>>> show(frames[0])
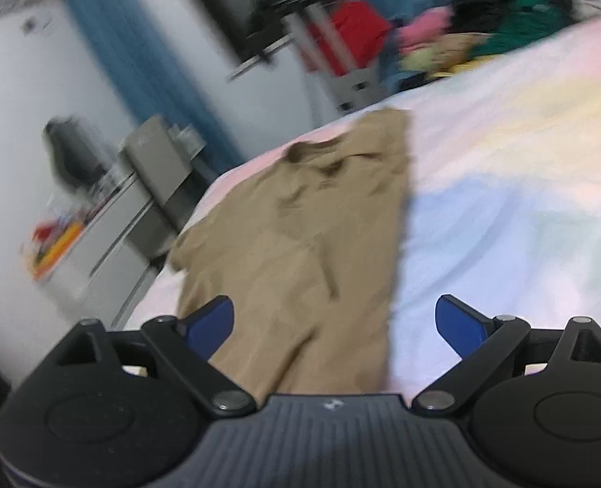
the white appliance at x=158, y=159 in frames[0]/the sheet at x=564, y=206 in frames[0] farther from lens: The white appliance.
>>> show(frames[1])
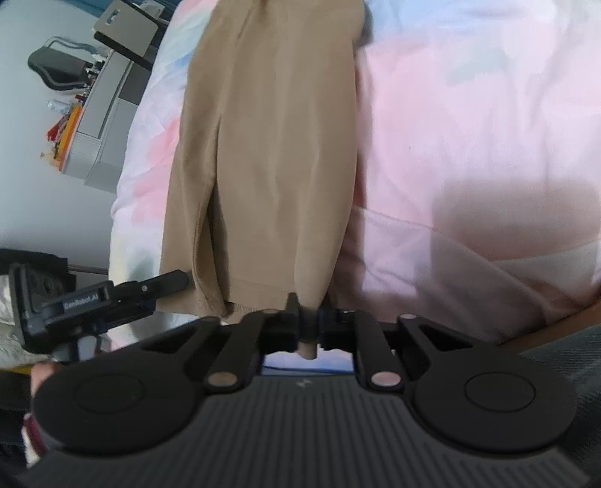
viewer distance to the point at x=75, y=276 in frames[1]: 862 millimetres.
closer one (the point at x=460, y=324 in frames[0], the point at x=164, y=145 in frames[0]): The point at x=460, y=324 in frames[0].
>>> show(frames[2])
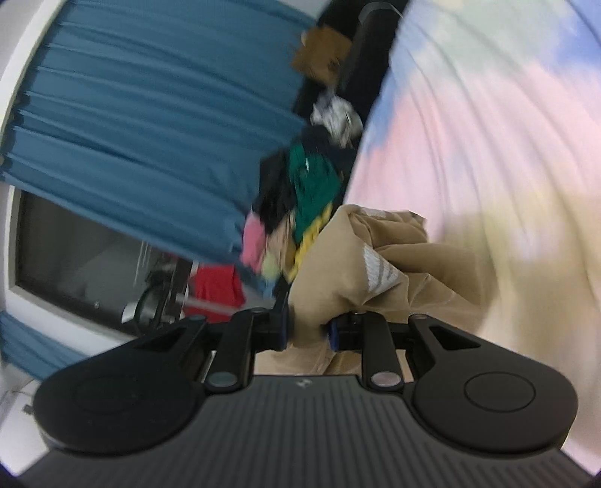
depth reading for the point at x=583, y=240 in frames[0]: 215 millimetres.
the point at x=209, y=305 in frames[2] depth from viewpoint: 1151 millimetres.
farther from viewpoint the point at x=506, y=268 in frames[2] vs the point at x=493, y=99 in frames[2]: The point at x=493, y=99 in frames[2].
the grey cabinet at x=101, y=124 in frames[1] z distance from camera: 931 millimetres.
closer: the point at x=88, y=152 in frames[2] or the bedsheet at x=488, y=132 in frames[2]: The bedsheet at x=488, y=132 in frames[2].
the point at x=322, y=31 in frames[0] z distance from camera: 1156 millimetres.
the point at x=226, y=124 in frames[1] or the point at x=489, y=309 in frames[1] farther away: The point at x=226, y=124 in frames[1].
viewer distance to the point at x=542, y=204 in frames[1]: 103 millimetres.
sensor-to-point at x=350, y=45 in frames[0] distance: 1186 millimetres.
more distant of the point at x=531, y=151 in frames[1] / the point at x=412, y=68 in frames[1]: The point at x=412, y=68 in frames[1].
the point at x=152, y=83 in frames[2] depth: 1175 millimetres.
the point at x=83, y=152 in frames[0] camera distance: 1590 millimetres.
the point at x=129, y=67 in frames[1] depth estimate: 1016 millimetres.
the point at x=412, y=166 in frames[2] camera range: 341 millimetres.
